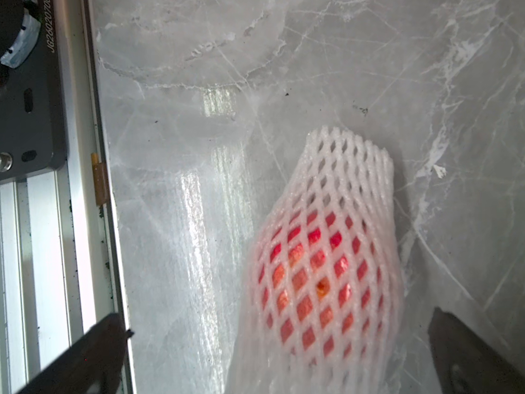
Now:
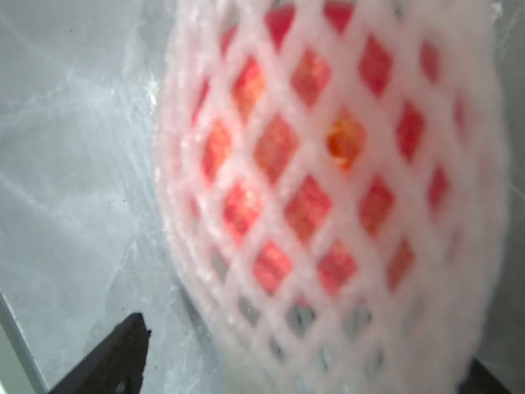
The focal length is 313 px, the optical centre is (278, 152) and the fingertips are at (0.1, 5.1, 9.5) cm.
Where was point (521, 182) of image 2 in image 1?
[458, 275]
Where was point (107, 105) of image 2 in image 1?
[219, 183]
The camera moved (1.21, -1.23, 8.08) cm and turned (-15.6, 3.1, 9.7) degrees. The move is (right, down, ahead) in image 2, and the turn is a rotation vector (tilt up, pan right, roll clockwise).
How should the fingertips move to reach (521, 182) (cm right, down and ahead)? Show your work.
In image 1: (458, 275)
Lens distortion: small
Without the rotation = (458, 275) rotated by (15.6, -3.1, -9.7) degrees = (437, 155)
Parallax in x = 437 − 521 = -84 px
Pixels from centre = 437 − 278 = 159 px
Depth = (focal length × move right − pixels from centre × move ahead) / parallax = (313 × 1.21 − 159 × 8.08) / (-84) = (378.73 − 1284.72) / (-84) = -905.99 / (-84) = 10.8 cm
Right of the camera = (x − centre x) × depth / focal length = (521 − 278) × 10.8 / 313 = 8.4 cm
Down from the camera = (y − centre y) × depth / focal length = (182 − 152) × 10.8 / 313 = 1.0 cm
From the fingertips = (right, down, depth) − fingertips = (8.4, 1.0, 10.8) − (0.1, 5.1, 9.5) = (8.3, -4.1, 1.3) cm
Is that point where the fingertips would close? no
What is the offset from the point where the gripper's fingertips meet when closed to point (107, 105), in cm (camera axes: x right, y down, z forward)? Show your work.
In image 1: (219, 183)
Lens distortion: small
Without the rotation = (219, 183) rotated by (15.6, -3.1, -9.7) degrees = (200, 109)
Parallax in x = 200 − 107 = 93 px
Pixels from centre = 200 − 278 = -78 px
Depth = (focal length × move right − pixels from centre × move ahead) / parallax = (313 × 1.21 − (-78) × 8.08) / 93 = (378.73 − (-630.24)) / 93 = 1008.97 / 93 = 10.8 cm
Right of the camera = (x − centre x) × depth / focal length = (107 − 278) × 10.8 / 313 = -5.9 cm
Down from the camera = (y − centre y) × depth / focal length = (105 − 152) × 10.8 / 313 = -1.6 cm
From the fingertips = (right, down, depth) − fingertips = (-5.9, -1.6, 10.8) − (0.1, 5.1, 9.5) = (-6.0, -6.7, 1.3) cm
Is that point where the fingertips would close? no
